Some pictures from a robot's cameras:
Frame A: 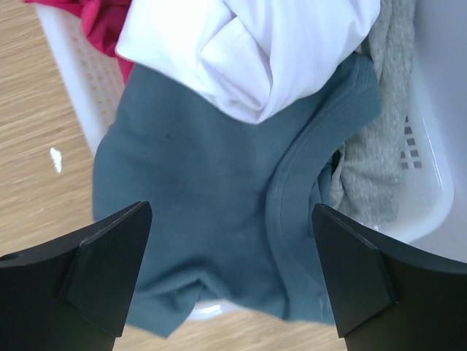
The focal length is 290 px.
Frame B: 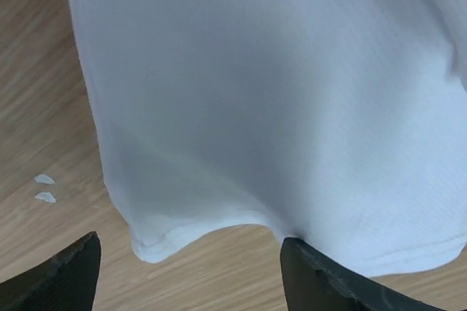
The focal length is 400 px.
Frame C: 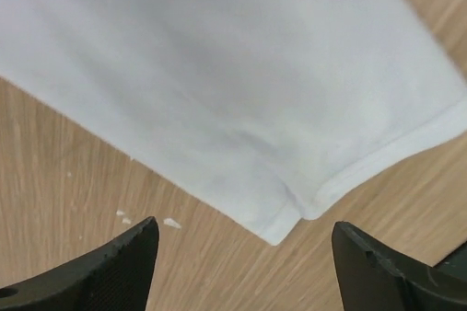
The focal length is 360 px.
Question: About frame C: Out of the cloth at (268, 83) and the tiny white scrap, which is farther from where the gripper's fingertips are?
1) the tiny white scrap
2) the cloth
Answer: 1) the tiny white scrap

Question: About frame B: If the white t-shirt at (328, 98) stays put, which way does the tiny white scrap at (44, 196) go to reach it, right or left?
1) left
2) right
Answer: 2) right

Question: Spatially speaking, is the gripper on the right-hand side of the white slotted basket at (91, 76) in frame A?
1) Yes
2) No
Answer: 1) Yes

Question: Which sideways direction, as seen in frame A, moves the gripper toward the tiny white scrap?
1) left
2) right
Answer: 1) left

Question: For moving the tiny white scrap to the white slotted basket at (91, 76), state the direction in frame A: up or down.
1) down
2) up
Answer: 2) up

